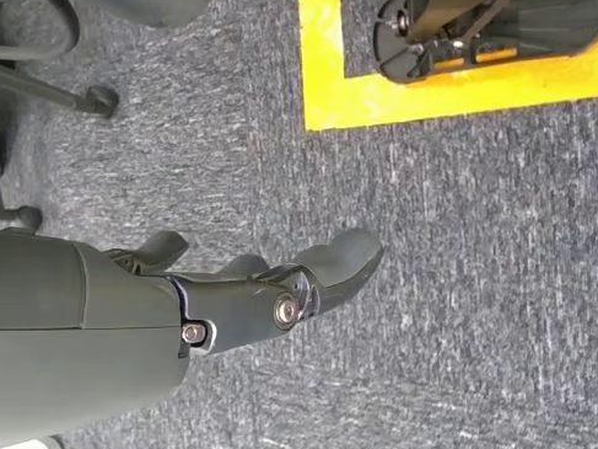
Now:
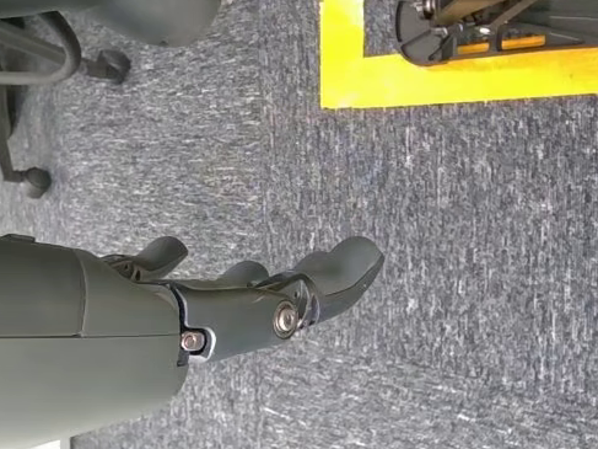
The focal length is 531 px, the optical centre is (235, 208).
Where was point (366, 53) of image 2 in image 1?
[347, 75]
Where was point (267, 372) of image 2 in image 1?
[264, 400]
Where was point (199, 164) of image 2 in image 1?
[189, 192]
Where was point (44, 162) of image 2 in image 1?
[36, 200]
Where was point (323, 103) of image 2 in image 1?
[308, 126]
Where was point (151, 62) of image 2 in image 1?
[139, 95]
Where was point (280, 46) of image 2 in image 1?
[264, 73]
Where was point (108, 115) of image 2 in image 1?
[98, 149]
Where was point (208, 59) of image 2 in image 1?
[194, 90]
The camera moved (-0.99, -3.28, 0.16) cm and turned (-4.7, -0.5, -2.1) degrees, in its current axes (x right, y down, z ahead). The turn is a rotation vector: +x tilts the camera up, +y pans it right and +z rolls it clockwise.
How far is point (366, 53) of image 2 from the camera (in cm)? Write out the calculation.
Match in image 1: (347, 75)
Lens distortion: small
With the camera's turn undone = (347, 75) rotated by (4.7, 0.5, 2.1) degrees = (360, 32)
Shift in y = 32 - 53 = -21 px
Pixels from centre = 32 - 208 = -176 px
Depth = (focal length × move down - pixels from centre × move ahead) / shift = (531 × (-3.28) - (-176) × 0.16) / (-21) = (-1741.68 - (-28.16)) / (-21) = -1713.52 / (-21) = 81.6 cm
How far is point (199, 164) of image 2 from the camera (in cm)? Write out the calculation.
Match in image 1: (189, 192)
Lens distortion: small
With the camera's turn undone = (189, 192) rotated by (4.7, 0.5, 2.1) degrees = (195, 147)
Shift in y = 147 - 164 = -17 px
Pixels from centre = 147 - 208 = -61 px
Depth = (focal length × move down - pixels from centre × move ahead) / shift = (531 × (-3.28) - (-61) × 0.16) / (-17) = (-1741.68 - (-9.76)) / (-17) = -1731.92 / (-17) = 101.9 cm
